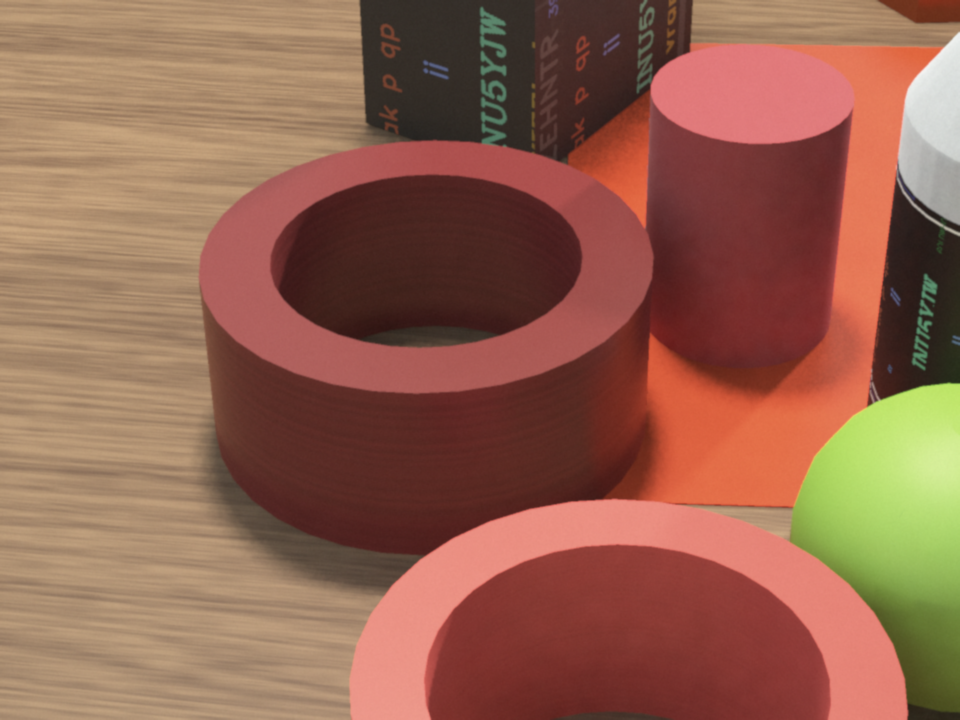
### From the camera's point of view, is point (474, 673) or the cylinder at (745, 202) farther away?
cylinder at (745, 202)

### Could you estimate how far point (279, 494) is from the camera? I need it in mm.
493

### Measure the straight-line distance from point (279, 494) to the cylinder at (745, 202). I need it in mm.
136

